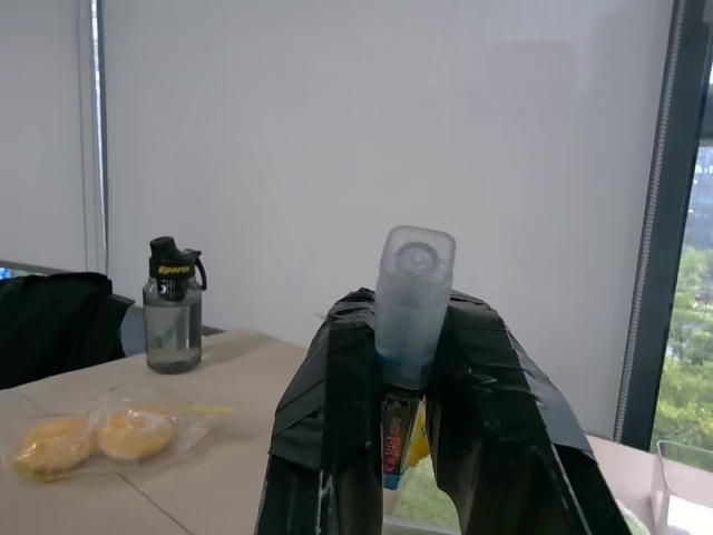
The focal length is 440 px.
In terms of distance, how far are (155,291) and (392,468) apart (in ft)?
2.06

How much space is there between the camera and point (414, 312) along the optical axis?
67 millimetres

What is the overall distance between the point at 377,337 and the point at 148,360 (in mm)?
656

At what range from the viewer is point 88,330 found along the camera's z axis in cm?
88.8

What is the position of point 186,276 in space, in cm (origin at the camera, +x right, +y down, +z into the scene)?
(-24.2, 1.5, 64.3)

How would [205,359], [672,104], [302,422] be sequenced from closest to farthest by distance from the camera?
[302,422], [672,104], [205,359]

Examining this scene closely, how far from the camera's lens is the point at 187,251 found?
0.66 meters

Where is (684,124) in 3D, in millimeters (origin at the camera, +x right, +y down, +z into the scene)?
(399, -170, 522)

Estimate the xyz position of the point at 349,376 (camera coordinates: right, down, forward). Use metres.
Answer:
(0.000, 0.016, 0.063)

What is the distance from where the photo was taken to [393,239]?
0.223ft

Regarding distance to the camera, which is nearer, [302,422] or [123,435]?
[302,422]

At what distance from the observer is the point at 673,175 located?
533 millimetres

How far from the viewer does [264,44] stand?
851mm

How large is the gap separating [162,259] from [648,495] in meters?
0.63

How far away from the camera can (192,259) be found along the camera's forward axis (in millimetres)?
652

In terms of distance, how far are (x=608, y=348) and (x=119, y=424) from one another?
603mm

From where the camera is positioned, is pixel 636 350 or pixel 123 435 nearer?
pixel 123 435

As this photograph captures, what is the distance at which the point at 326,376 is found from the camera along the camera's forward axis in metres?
0.06

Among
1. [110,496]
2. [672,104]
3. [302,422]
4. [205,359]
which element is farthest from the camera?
[205,359]

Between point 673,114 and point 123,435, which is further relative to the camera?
point 673,114

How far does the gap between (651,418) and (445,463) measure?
0.64 m

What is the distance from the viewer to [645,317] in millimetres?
557

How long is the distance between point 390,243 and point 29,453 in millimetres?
474
